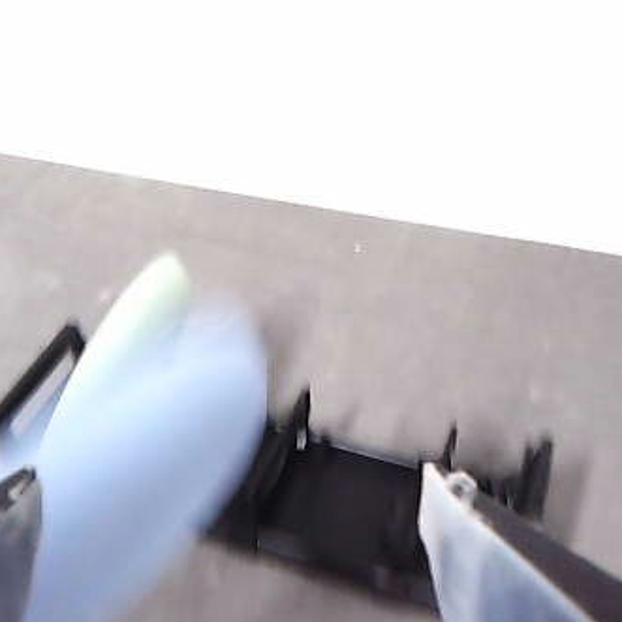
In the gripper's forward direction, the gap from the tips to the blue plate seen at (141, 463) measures 27.6 centimetres.
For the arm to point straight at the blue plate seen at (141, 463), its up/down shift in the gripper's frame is 15.8 centimetres down.
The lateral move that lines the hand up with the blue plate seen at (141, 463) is 5.5 centimetres left.
